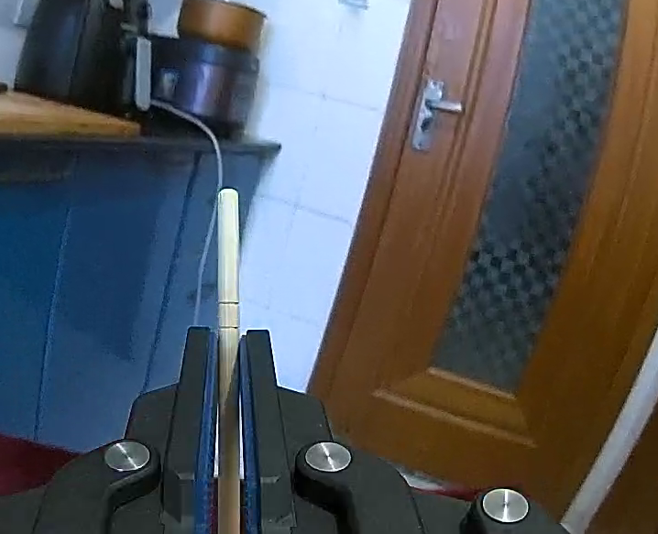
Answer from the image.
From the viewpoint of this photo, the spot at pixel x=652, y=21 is 1187 mm away.
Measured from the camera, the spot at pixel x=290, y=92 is 1455 mm away.
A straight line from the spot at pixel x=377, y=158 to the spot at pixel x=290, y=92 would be 294 mm long.
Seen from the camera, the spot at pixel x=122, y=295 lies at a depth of 1014 mm.
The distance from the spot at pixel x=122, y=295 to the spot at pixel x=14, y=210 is 377 mm.
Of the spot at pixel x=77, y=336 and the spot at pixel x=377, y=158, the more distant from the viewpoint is the spot at pixel x=377, y=158.
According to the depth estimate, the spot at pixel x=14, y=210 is 660 mm from the camera.
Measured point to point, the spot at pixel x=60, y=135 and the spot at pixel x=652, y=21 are 1382 mm apart.
